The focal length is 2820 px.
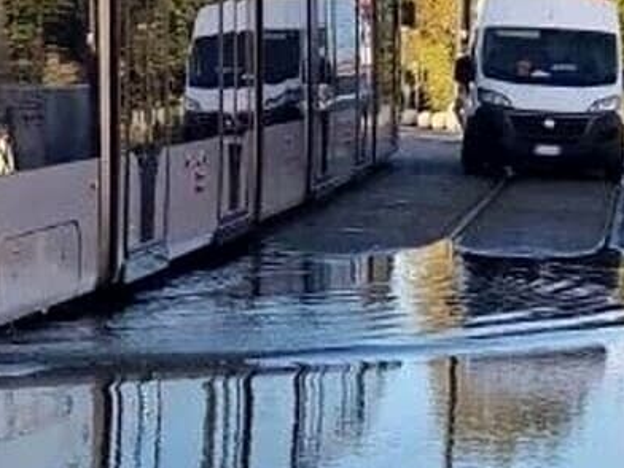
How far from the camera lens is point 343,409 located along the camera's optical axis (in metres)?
14.6

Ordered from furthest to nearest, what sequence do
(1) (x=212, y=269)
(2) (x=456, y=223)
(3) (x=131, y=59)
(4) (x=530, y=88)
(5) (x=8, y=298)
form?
(4) (x=530, y=88), (2) (x=456, y=223), (1) (x=212, y=269), (3) (x=131, y=59), (5) (x=8, y=298)

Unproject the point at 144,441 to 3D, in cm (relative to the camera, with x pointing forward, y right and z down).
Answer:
(1323, -79, 98)

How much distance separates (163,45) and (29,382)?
6.24 meters

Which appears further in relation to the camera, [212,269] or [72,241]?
[212,269]

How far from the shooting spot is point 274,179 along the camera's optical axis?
2767cm

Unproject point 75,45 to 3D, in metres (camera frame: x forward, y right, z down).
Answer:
(18.02, -1.51, -1.21)

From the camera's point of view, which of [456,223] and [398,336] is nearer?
[398,336]

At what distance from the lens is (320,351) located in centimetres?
1704

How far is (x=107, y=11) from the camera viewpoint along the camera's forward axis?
62.0 ft

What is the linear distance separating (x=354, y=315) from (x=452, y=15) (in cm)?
5579

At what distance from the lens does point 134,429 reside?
1365cm

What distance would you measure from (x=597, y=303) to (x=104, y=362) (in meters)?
5.68

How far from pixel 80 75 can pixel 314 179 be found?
506 inches

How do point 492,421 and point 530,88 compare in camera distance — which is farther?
point 530,88

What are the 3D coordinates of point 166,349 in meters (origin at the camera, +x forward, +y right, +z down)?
(16.74, -0.86, 0.69)

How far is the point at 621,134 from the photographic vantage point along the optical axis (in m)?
38.5

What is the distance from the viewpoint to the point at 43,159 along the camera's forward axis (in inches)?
669

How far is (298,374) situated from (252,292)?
17.2ft

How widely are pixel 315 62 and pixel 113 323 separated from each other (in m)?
12.3

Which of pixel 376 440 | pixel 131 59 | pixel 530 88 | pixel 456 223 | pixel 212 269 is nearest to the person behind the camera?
pixel 376 440

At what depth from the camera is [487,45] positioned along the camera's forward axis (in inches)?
1543

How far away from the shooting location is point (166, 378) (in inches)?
614
